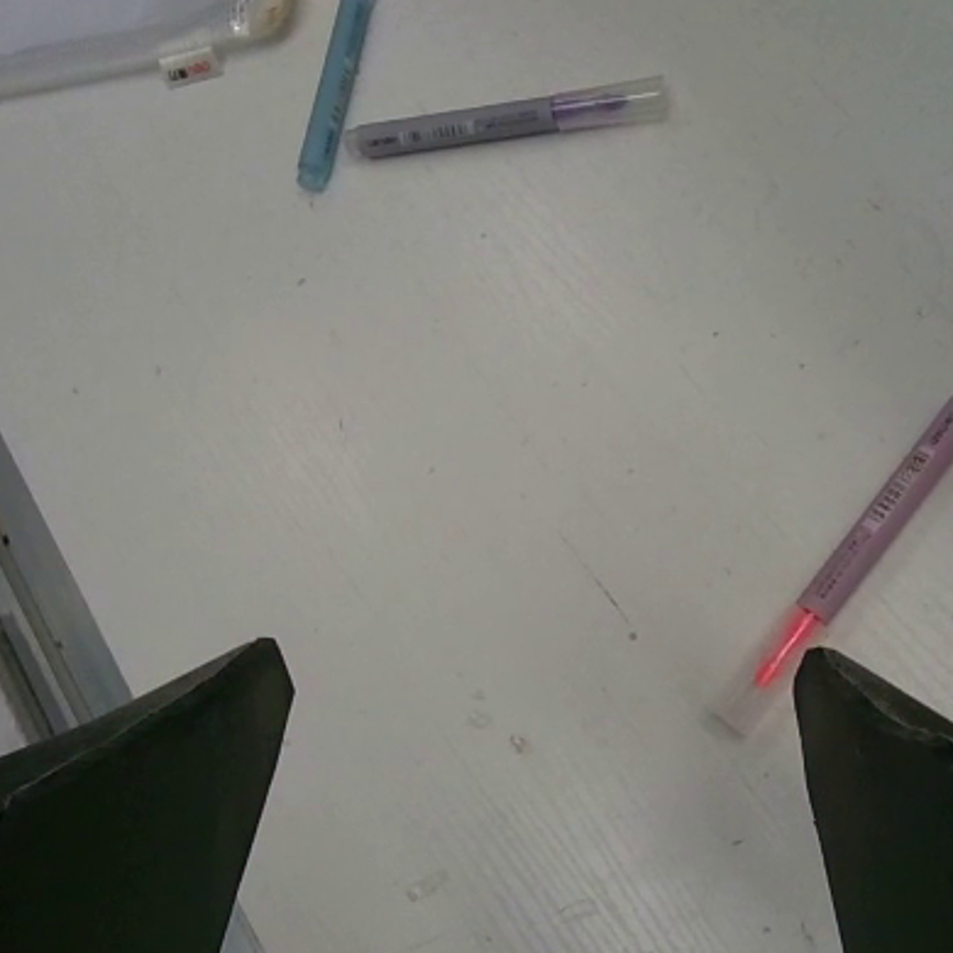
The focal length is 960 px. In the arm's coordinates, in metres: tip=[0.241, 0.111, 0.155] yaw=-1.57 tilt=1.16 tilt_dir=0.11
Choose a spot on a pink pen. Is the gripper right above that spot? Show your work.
Pink pen: pixel (861, 563)
Where the gripper would land: (675, 740)
Offset right in the picture ≈ 0.055 m
Offset up in the picture ≈ 0.048 m
Picture right, in the arm's axes = (cos(yaw), sin(yaw)) = (cos(-1.57), sin(-1.57)) = (0.001, -1.000)
Picture up, in the arm's axes = (-sin(yaw), cos(yaw)) = (1.000, 0.001)
Move = offset right × picture right + offset up × picture up = 0.055 × (0.001, -1.000) + 0.048 × (1.000, 0.001) = (0.048, -0.055) m
New position = tip + move = (0.241, 0.111) + (0.048, -0.055) = (0.289, 0.056) m
Distance to move = √(0.048² + (-0.055)²) = 0.073 m
Lined up (within 0.02 m)? 0.073 ≥ 0.02, so no
